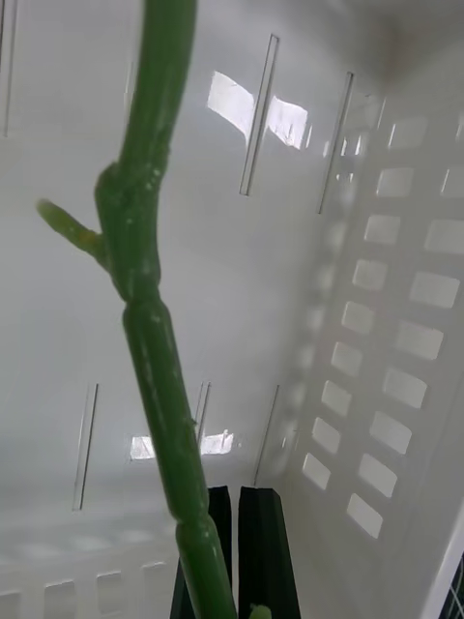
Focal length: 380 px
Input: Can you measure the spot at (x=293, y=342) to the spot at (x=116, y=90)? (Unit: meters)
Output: roughly 0.182 m
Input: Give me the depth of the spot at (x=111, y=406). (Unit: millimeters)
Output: roughly 221 mm
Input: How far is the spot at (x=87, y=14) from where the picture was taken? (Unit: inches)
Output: roughly 6.5 in
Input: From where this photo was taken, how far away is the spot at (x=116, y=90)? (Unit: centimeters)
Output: roughly 17.9 cm
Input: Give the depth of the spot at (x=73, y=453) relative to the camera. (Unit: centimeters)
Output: roughly 21.9 cm
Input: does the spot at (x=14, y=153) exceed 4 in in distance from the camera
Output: yes
